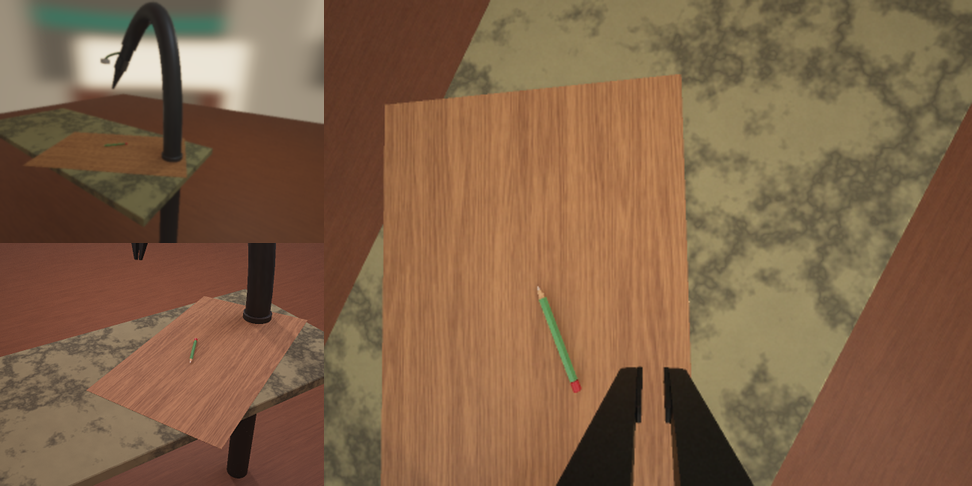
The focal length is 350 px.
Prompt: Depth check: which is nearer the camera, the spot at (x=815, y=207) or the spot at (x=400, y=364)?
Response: The spot at (x=815, y=207), I think.

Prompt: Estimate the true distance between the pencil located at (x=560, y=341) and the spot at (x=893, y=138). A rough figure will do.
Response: roughly 397 millimetres

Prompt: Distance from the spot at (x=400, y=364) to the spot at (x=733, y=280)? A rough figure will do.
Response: Straight line: 397 millimetres.

